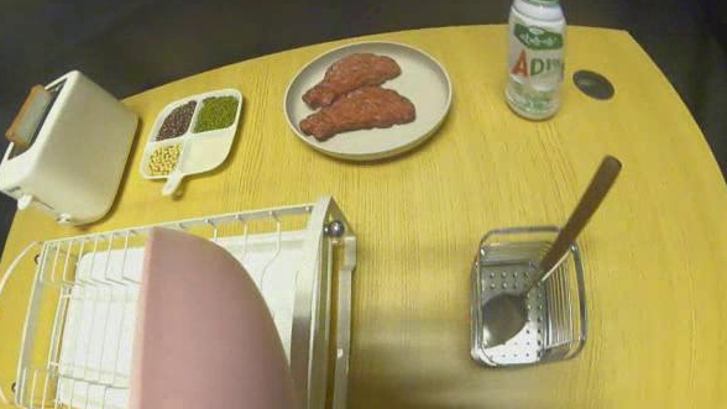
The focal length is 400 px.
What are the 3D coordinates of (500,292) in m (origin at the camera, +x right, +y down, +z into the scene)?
(0.121, 0.080, 0.330)

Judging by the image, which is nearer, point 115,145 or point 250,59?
point 115,145

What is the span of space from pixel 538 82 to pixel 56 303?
0.691m

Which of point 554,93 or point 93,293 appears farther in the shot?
point 93,293

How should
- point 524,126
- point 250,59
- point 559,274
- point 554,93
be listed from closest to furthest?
point 559,274 < point 554,93 < point 524,126 < point 250,59

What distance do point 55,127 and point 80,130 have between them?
0.150ft

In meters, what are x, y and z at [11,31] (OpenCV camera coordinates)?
(-0.552, -0.390, 0.441)

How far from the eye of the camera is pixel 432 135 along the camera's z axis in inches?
17.55

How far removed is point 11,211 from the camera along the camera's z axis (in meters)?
0.801

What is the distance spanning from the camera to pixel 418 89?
18.90 inches

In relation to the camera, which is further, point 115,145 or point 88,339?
point 115,145

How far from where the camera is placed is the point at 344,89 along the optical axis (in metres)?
0.492

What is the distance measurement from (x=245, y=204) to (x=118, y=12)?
42.2 cm

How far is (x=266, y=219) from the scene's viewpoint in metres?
0.422

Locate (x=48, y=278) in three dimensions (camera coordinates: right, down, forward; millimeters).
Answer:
(-455, 111, 453)

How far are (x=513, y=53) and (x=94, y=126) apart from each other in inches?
21.29

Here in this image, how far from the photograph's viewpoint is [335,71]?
510 mm

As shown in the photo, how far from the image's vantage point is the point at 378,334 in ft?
1.145

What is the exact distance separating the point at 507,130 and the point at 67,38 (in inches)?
26.58

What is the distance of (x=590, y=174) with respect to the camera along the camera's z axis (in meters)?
0.380

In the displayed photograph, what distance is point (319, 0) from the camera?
52.1 cm

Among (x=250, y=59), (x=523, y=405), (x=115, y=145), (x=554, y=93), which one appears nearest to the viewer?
(x=523, y=405)

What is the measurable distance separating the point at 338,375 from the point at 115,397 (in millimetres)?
278
